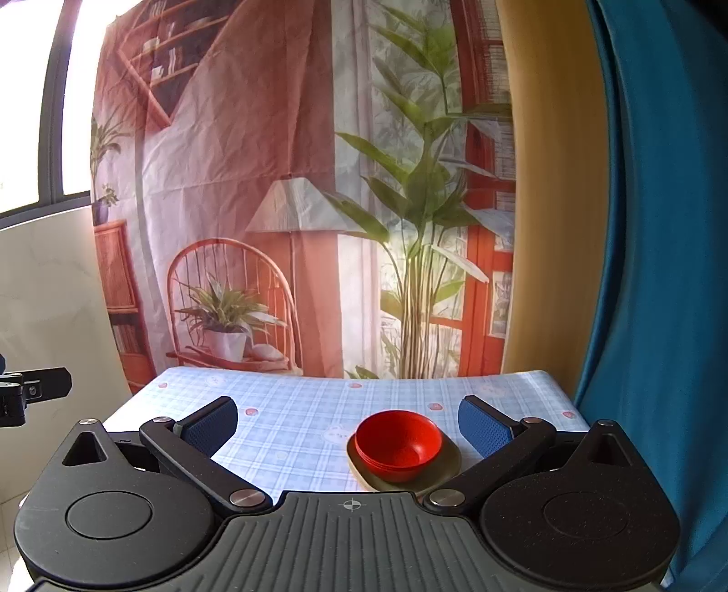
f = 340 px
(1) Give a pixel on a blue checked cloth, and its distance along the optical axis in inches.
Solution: (296, 424), 24 inches
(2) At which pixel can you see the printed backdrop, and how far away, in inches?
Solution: (296, 205), 30 inches
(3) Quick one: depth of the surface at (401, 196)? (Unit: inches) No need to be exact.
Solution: 28 inches.
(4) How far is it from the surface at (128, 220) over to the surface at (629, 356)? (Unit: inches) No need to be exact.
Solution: 51 inches.
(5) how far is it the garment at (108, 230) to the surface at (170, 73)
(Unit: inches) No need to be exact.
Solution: Garment not visible.
